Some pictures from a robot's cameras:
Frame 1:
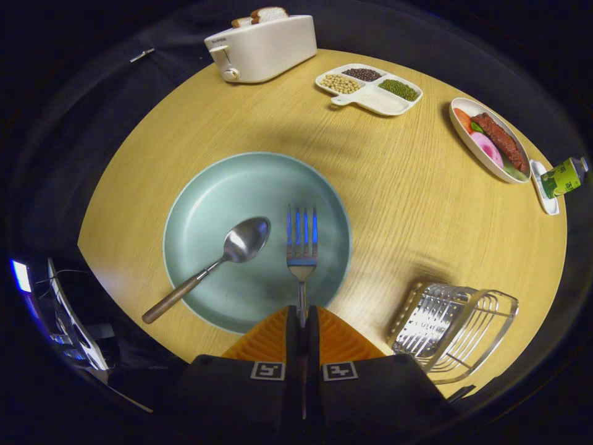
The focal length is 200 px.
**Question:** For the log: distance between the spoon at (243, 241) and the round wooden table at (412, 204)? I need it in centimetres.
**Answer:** The spoon at (243, 241) and the round wooden table at (412, 204) sit about 19.1 centimetres from each other.

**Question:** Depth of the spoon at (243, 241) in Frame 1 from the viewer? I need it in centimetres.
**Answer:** The camera depth at the spoon at (243, 241) in Frame 1 is 20.1 centimetres.

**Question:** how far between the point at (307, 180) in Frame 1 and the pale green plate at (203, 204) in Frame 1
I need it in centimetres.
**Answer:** Between the point at (307, 180) in Frame 1 and the pale green plate at (203, 204) in Frame 1, the distance is 12.3 centimetres.

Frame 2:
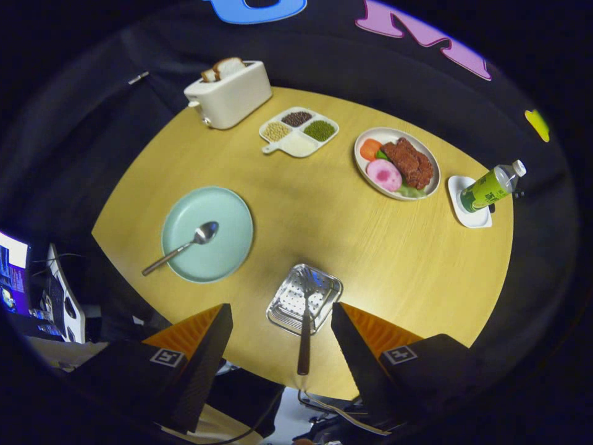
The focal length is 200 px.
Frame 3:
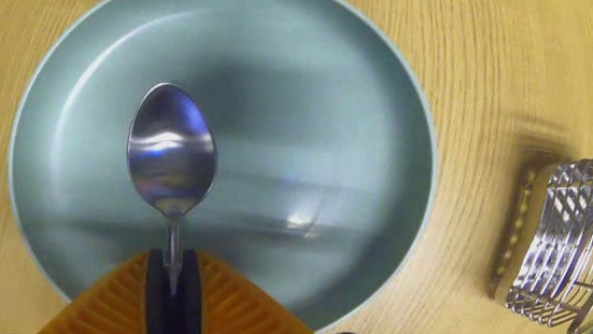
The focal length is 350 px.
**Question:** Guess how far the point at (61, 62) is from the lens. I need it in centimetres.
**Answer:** Along the camera's viewing axis, the point at (61, 62) is 14.1 centimetres out.

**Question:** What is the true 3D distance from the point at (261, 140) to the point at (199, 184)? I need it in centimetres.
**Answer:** The point at (261, 140) and the point at (199, 184) sit about 3.9 centimetres from each other.

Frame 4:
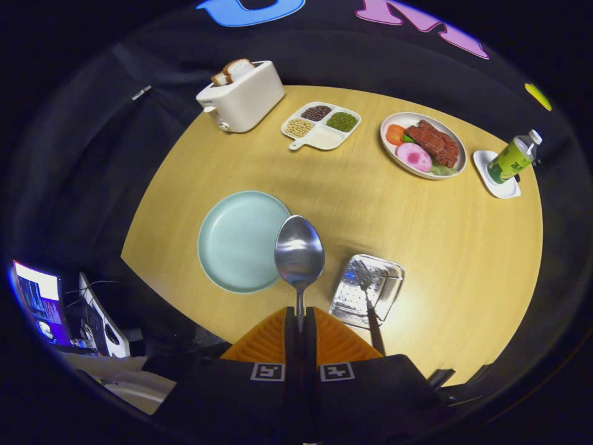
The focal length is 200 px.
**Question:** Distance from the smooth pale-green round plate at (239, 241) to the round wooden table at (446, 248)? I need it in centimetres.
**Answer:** The actual distance between the round wooden table at (446, 248) and the smooth pale-green round plate at (239, 241) is close to 38.1 centimetres.

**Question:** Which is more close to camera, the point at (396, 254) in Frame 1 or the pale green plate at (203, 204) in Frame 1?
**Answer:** Between the point at (396, 254) in Frame 1 and the pale green plate at (203, 204) in Frame 1, the one closer to the camera is the point at (396, 254) in Frame 1.

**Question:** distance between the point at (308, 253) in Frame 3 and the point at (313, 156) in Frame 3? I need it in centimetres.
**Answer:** The vector from the point at (308, 253) in Frame 3 to the point at (313, 156) in Frame 3 has a length of 5.2 centimetres.

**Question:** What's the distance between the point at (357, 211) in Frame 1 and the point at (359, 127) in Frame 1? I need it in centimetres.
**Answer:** The point at (359, 127) in Frame 1 lies at a distance from the point at (357, 211) in Frame 1 of about 14.0 centimetres.

